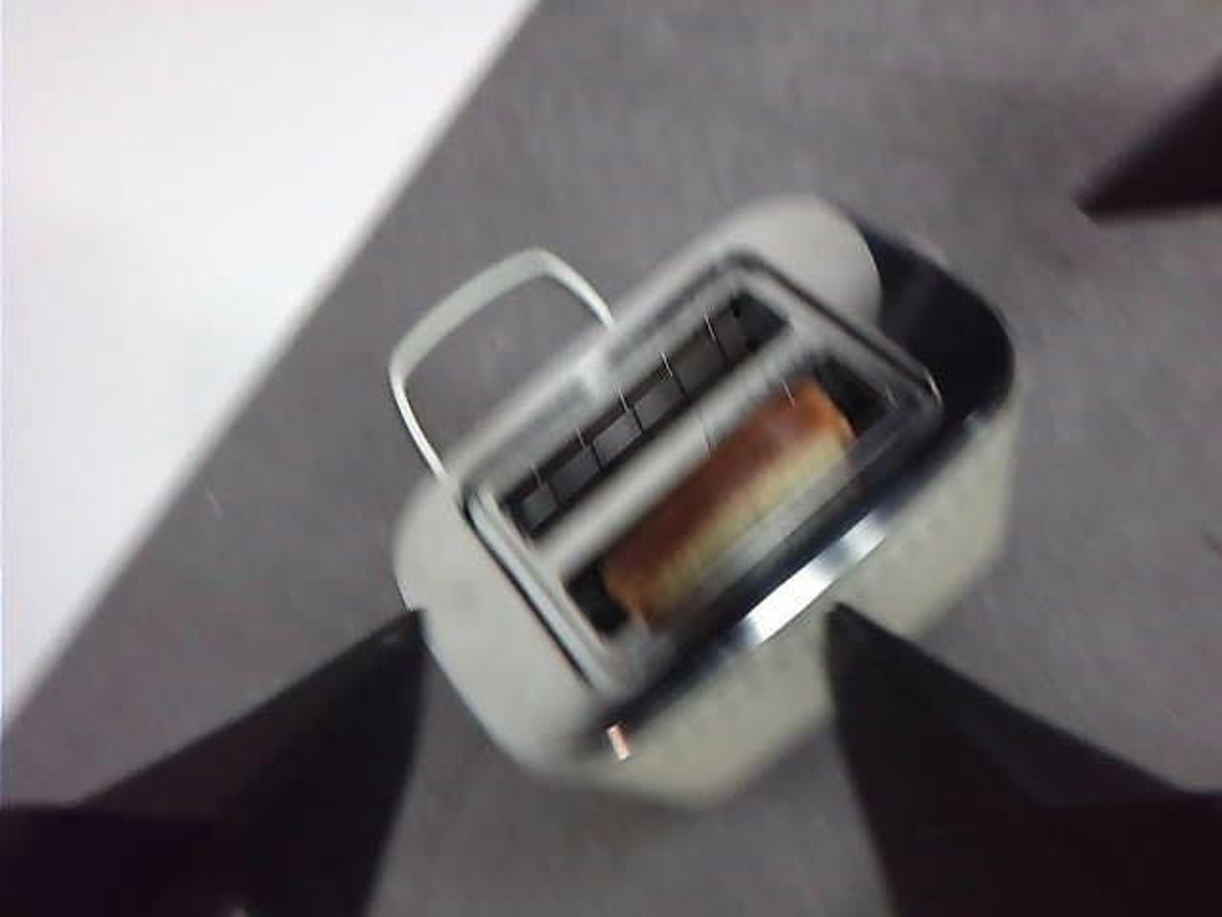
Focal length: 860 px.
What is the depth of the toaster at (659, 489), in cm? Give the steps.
True size ≈ 24.8 cm
Edges: (440, 666), (940, 265)
Size in pixels = √((940 − 440)² + (666 − 265)²) = 641 px
Distance = focal length × true size / size in pixels = 860 × 24.8 / 641 = 33.3 cm
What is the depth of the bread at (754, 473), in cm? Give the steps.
True size ≈ 11.0 cm
Edges: (620, 602), (830, 402)
Size in pixels = √((830 − 620)² + (602 − 402)²) = 290 px
Distance = focal length × true size / size in pixels = 860 × 11.0 / 290 = 32.6 cm
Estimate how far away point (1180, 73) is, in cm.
53.9
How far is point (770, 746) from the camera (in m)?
0.415
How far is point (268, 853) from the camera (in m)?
0.084
